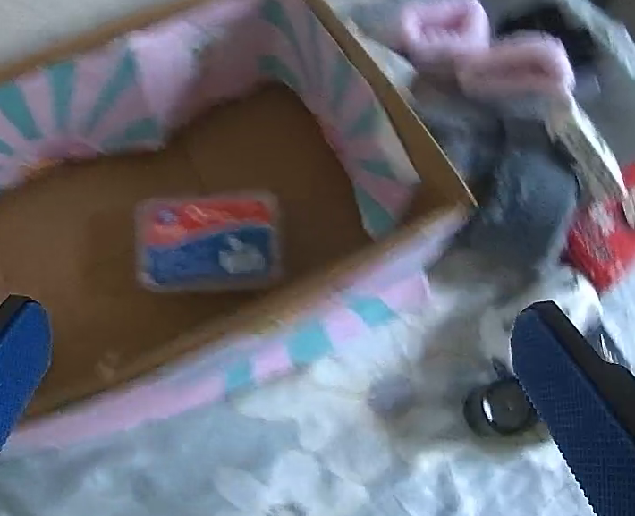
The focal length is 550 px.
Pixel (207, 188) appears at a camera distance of 13.0 in.
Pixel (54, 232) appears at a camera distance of 12.0 in.
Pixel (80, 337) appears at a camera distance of 11.3 in.
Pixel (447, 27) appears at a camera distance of 13.4 in.
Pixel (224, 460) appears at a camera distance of 11.0 in.
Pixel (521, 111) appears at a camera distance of 12.7 in.
